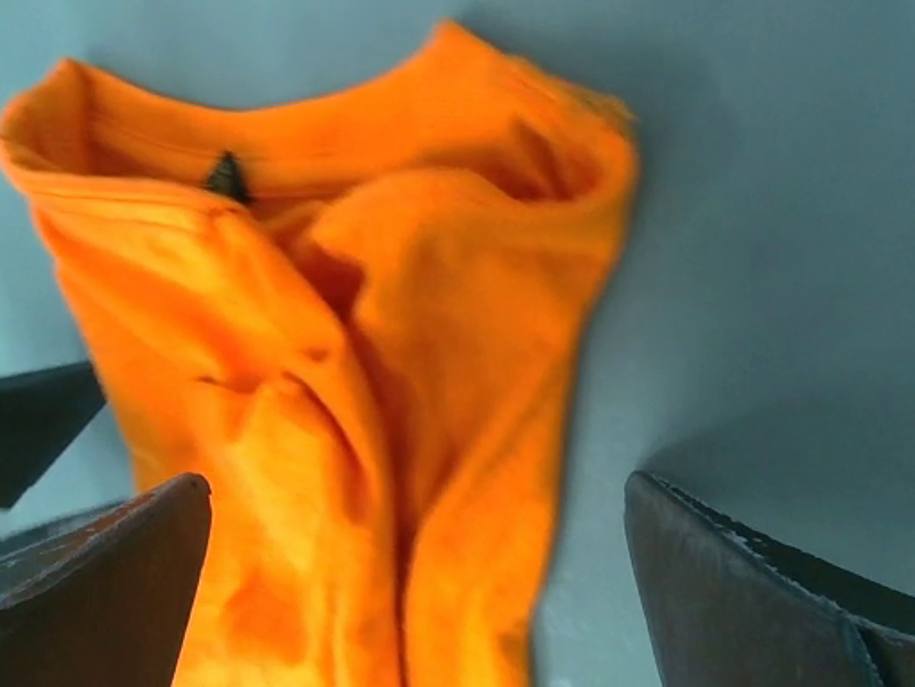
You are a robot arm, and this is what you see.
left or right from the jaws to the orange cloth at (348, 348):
left
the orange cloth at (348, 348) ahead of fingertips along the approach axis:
1.9 centimetres
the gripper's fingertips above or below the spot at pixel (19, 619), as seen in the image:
above
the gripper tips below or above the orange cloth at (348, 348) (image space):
below
